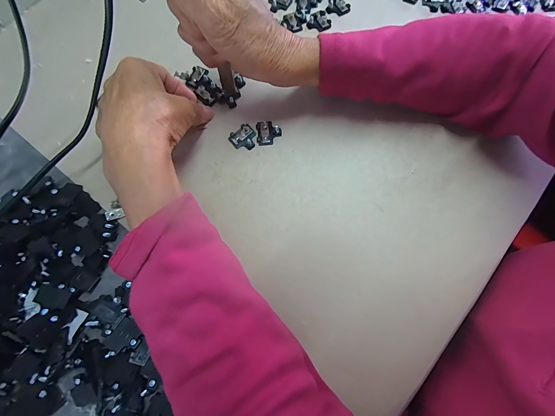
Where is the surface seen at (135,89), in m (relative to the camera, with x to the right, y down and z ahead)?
(-0.098, -0.081, 0.185)

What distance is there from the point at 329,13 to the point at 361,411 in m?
0.382

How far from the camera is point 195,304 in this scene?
0.519 ft

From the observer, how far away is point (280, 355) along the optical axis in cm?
18.4

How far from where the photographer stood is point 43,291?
0.730ft

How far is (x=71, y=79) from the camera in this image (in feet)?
0.941

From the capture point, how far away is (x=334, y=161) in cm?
26.2

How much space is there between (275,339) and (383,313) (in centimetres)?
10.2

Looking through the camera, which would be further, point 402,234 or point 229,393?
point 402,234

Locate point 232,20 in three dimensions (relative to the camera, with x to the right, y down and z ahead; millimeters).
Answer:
(-30, -127, 183)

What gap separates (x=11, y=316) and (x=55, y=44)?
0.918ft

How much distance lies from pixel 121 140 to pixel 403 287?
24.3cm

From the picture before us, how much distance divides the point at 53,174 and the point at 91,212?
0.060m

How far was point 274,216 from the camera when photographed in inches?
9.83

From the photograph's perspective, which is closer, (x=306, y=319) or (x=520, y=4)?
(x=306, y=319)

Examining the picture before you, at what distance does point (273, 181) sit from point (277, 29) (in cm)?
12.2

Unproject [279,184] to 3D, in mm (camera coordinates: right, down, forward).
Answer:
(2, -23, 257)

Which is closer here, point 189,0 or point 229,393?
point 229,393

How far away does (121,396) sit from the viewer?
21.2 centimetres

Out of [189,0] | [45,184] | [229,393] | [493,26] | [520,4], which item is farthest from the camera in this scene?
[520,4]

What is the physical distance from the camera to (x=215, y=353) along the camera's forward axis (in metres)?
0.154

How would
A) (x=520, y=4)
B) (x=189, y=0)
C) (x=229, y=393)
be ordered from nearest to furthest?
1. (x=229, y=393)
2. (x=189, y=0)
3. (x=520, y=4)

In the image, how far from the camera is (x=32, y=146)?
0.269 meters
